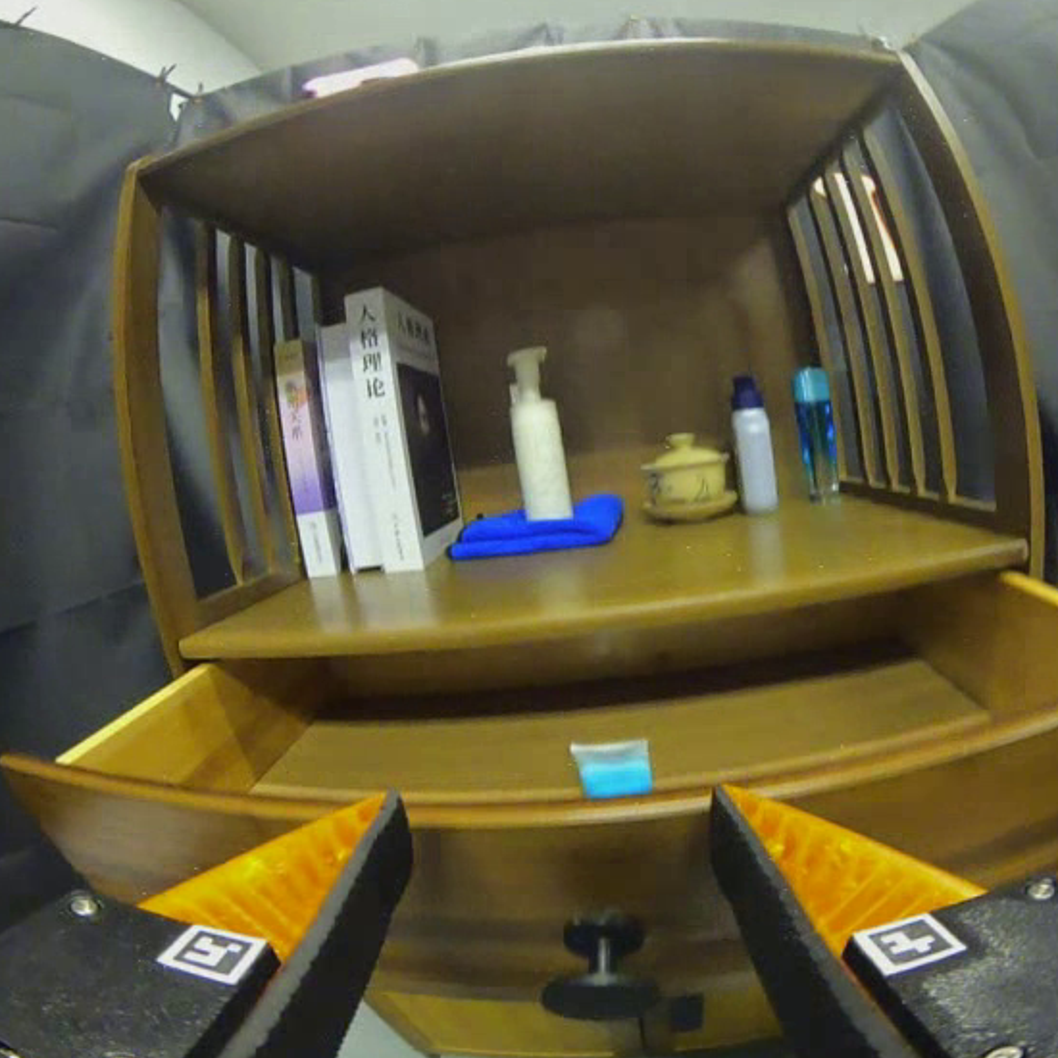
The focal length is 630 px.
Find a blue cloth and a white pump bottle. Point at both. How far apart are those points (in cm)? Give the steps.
Blue cloth: at (503, 535), depth ≈ 52.1 cm
White pump bottle: at (528, 410), depth ≈ 54.3 cm
Difference across the image ≈ 12.7 cm
Depth difference = 54.3 - 52.1 = 2.2 cm
Total distance = √(difference across the image² + depth difference²) = √(12.7² + 2.2²) = 12.9 cm
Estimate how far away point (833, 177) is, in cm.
43.2
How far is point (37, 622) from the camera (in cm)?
70.0
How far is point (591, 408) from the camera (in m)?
0.64
